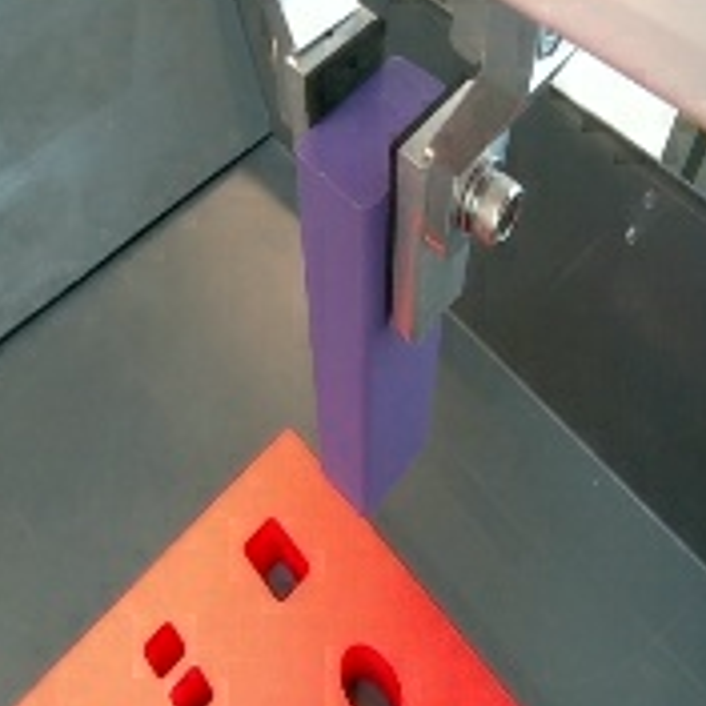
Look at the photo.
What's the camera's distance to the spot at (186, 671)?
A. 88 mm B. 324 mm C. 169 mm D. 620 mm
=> B
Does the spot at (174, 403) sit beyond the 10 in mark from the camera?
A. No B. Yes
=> B
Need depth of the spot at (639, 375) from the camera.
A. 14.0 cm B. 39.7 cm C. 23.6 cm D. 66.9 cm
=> B
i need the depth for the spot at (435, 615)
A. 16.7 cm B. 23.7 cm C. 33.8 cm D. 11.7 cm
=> C
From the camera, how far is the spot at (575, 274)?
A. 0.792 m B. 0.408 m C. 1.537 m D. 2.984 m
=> B
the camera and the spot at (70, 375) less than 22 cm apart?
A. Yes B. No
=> B
